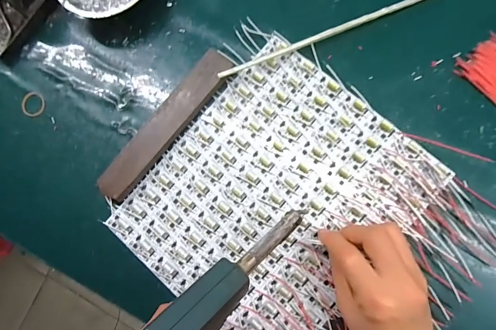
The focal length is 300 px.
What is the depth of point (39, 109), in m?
0.37
